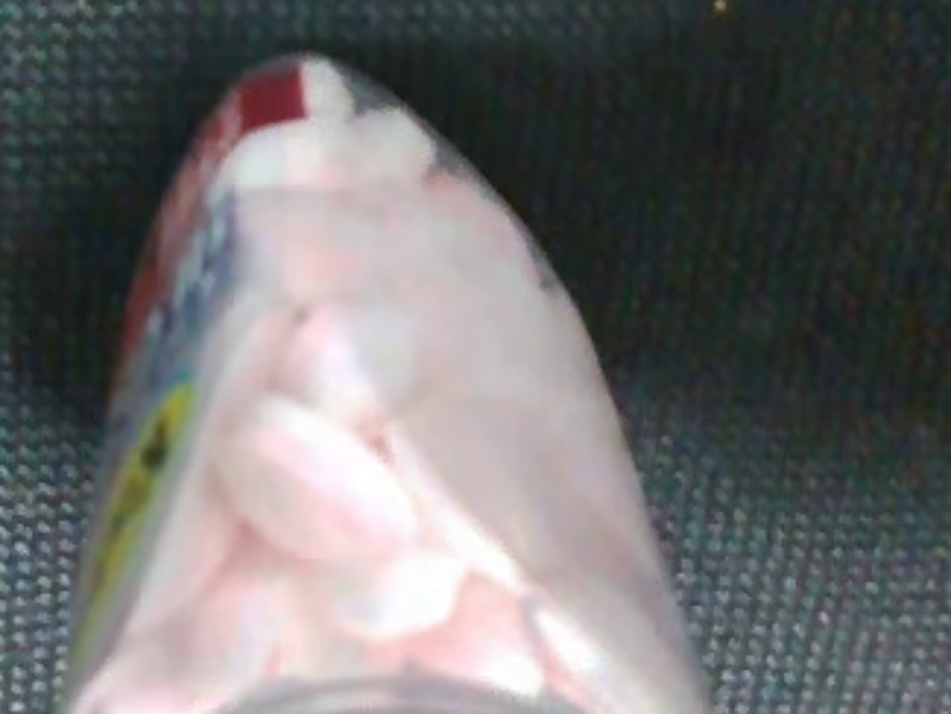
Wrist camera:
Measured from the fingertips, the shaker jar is 3.4 centimeters away.
